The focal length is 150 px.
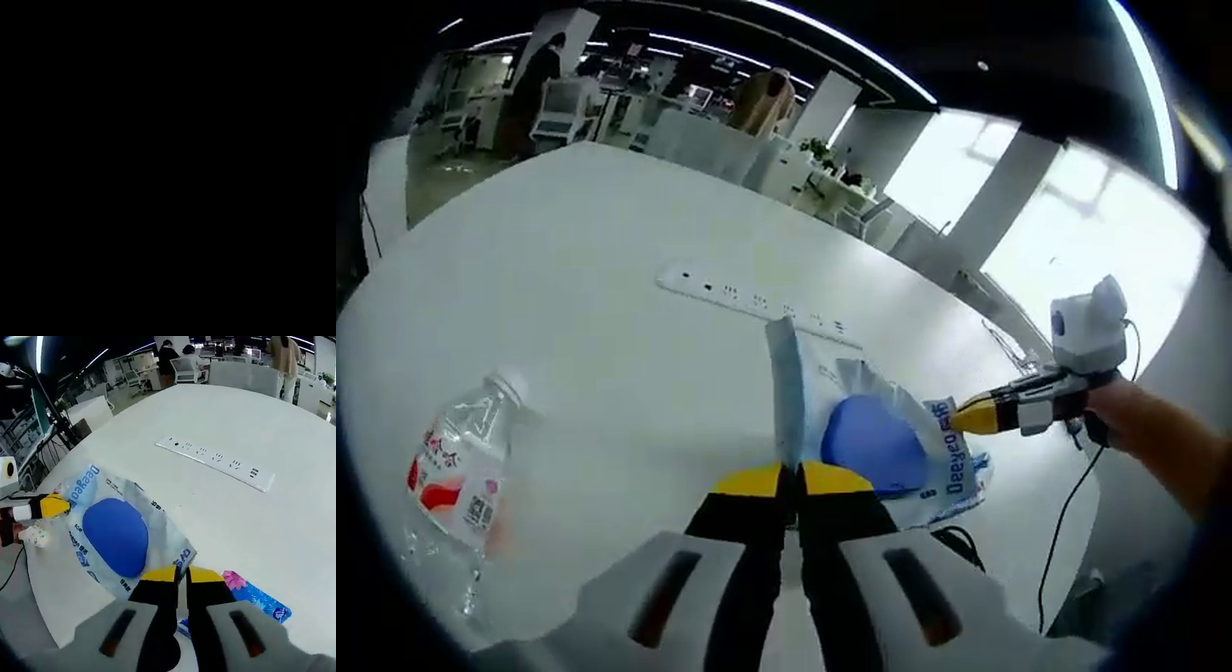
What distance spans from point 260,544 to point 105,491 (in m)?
0.24

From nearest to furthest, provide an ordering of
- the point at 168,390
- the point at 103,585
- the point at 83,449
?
the point at 103,585
the point at 83,449
the point at 168,390

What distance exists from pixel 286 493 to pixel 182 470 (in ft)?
0.71

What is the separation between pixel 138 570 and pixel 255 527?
18.0cm

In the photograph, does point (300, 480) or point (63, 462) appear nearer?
point (300, 480)

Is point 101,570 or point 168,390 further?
point 168,390

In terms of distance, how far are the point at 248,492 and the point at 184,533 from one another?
0.13 metres

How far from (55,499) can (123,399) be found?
15.946ft

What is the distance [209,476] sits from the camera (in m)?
0.27

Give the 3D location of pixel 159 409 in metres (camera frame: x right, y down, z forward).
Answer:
(-0.043, -0.389, 0.523)

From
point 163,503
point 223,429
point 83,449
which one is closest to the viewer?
point 163,503

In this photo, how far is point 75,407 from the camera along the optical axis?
2.10 metres

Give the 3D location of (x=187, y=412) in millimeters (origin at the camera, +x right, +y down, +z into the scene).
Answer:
(64, -330, 453)

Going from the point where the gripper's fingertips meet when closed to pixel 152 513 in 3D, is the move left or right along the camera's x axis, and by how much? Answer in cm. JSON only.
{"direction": "left", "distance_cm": 3.8}

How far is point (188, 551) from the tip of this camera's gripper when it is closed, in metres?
0.009

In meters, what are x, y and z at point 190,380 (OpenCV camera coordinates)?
(0.351, -2.246, 1.966)

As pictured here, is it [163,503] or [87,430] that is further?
[87,430]

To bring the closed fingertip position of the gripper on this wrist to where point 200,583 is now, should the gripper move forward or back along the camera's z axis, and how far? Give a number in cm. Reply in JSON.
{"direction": "back", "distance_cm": 4.4}

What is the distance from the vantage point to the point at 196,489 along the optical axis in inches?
10.46

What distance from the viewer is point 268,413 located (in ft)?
1.18

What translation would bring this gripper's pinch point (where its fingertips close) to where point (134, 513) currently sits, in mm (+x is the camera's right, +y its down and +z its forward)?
(-61, -40, 43)

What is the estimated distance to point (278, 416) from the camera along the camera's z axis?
13.36 inches

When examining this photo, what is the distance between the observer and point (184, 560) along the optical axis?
127 millimetres

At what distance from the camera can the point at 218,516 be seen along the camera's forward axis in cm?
22.6

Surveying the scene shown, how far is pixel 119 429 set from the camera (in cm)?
50.8

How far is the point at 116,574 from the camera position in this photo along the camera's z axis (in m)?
0.15

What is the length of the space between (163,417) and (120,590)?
0.52 m
